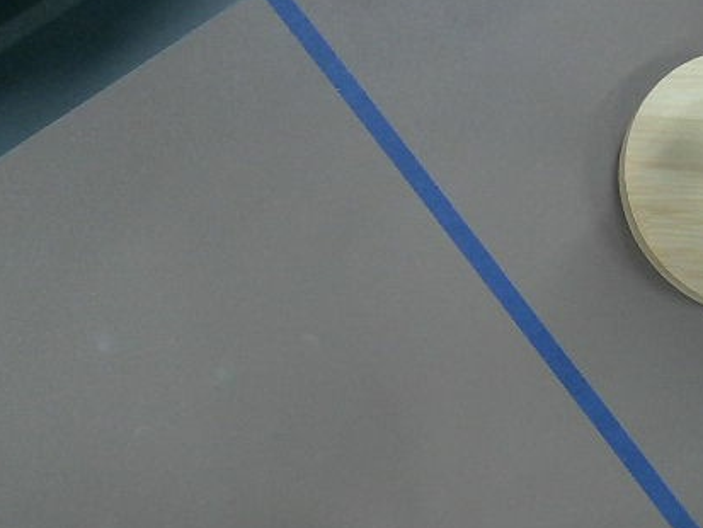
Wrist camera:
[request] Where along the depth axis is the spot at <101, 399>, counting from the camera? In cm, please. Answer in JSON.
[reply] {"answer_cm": 33}
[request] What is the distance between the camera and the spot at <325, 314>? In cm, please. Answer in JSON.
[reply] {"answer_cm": 35}
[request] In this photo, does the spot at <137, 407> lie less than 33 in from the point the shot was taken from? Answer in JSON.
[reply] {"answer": true}
